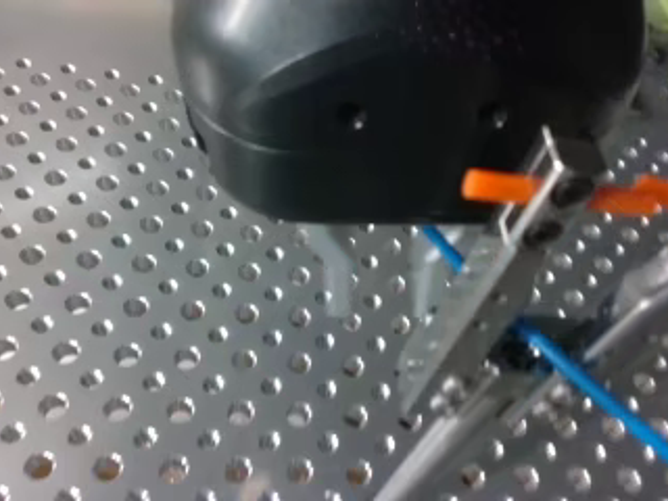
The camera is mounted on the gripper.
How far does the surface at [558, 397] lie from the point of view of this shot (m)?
The depth is 0.11 m.
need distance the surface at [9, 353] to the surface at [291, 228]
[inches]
It's about 5 in.
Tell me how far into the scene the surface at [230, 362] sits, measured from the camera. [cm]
About 23 cm from the camera.
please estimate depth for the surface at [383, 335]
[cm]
About 25 cm.
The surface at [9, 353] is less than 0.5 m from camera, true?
Yes
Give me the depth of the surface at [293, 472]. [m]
Depth: 0.21 m.
